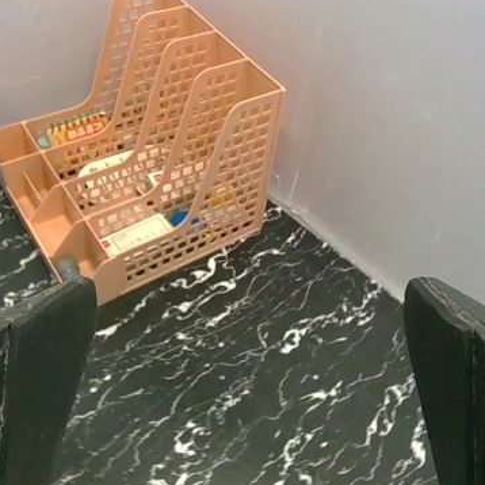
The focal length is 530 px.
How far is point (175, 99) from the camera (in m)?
0.804
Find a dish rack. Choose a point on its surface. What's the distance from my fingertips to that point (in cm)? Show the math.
Where the fingertips would meet: at (251, 285), depth: about 14.9 cm
Dish rack: at (130, 183), depth: about 86.4 cm
Forward = object depth - fingertip depth = 86.4 - 14.9 = 71.5 cm
Right of the fingertips: about -23.4 cm
Down from the fingertips: about -8.5 cm
Total distance = sqrt(forward^2 + right^2 + down^2) = sqrt(71.5^2 + (-23.4)^2 + (-8.5)^2) = 75.7 cm
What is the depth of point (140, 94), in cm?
86.0
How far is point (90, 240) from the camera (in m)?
0.752
